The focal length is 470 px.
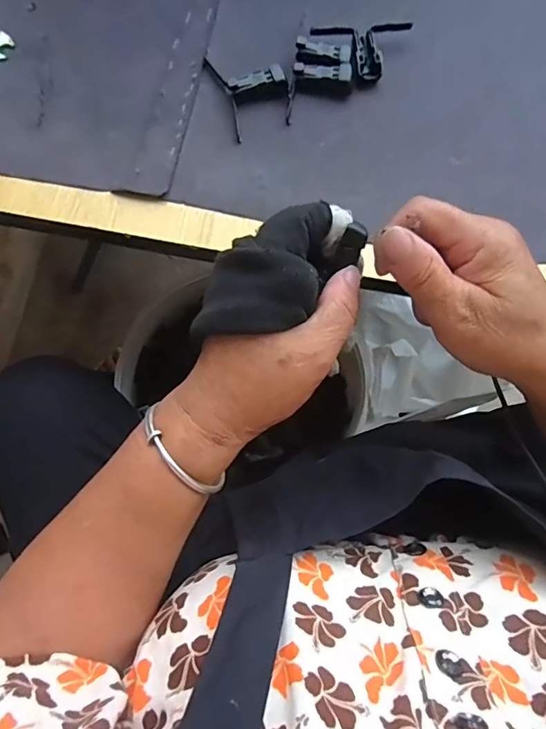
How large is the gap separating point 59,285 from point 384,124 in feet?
2.230

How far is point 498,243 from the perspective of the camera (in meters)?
0.223

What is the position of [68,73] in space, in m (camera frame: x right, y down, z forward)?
(-0.166, -0.236, 0.384)

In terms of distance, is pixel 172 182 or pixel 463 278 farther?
pixel 172 182

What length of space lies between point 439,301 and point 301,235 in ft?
0.242

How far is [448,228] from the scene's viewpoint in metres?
0.229

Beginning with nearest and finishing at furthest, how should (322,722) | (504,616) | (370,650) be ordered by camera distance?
(322,722), (370,650), (504,616)

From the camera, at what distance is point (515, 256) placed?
0.729 ft

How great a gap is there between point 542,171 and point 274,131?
0.214 meters

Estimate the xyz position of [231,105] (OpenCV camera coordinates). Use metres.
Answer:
(-0.033, -0.206, 0.377)

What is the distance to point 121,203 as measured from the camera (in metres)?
0.357

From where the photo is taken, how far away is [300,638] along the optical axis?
0.206 metres

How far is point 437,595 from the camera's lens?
24.7 centimetres

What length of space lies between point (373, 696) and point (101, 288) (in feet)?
2.646

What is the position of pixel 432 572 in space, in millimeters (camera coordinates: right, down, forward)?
(88, 114, 259)

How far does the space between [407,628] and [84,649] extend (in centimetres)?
16.1

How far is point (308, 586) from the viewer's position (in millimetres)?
244

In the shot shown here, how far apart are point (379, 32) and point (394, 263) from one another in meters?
0.276

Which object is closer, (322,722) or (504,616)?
(322,722)

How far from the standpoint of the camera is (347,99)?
15.17 inches

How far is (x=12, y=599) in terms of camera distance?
9.53 inches

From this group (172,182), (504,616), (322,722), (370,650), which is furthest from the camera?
(172,182)

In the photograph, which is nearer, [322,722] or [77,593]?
[322,722]
